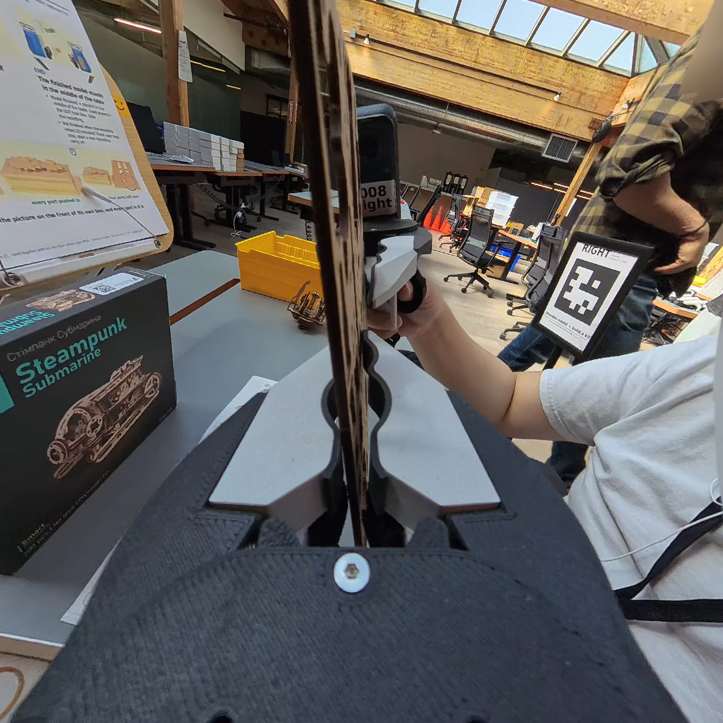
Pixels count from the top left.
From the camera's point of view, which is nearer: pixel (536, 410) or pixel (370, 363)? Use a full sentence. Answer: Comparing pixel (536, 410) with pixel (370, 363), the nearer to the camera is pixel (370, 363).
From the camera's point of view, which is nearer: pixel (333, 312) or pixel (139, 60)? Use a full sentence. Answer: Comparing pixel (333, 312) with pixel (139, 60), the nearer to the camera is pixel (333, 312).
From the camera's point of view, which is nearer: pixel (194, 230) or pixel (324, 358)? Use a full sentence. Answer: Comparing pixel (194, 230) with pixel (324, 358), the nearer to the camera is pixel (324, 358).
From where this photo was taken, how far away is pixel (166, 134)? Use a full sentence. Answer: Pixel (166, 134) sits 269.8 centimeters from the camera.
